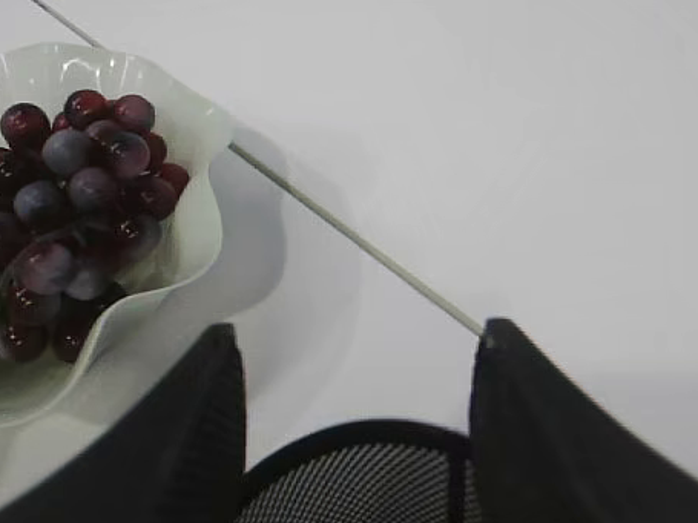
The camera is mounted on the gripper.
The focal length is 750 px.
1. Say whether the arm needs to shift left or right to align with the plate at (194,221).
[1] right
[2] left
2
2. Given the gripper's current pointing direction, how far ahead of the fingertips is the plate at (194,221)?
[1] 17.3 cm
[2] 66.2 cm
[3] 33.9 cm
1
